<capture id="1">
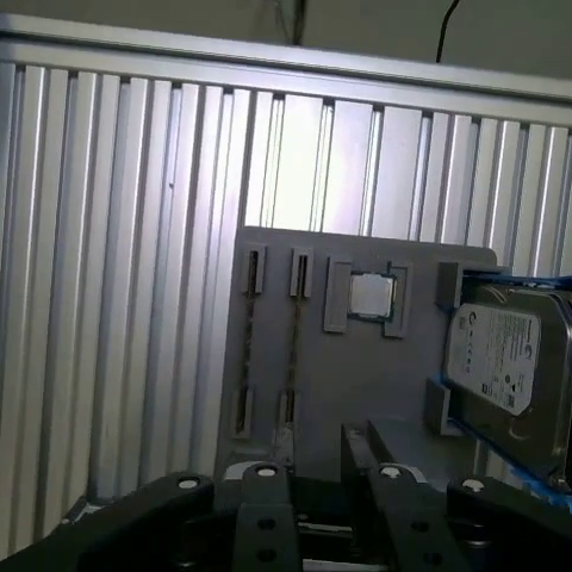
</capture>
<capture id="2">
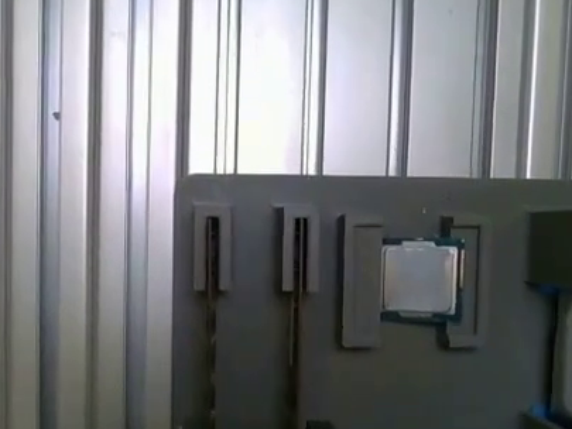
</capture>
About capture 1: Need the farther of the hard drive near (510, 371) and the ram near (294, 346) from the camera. It would be the ram.
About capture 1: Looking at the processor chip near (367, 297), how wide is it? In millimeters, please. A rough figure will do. That'd be about 31 millimetres.
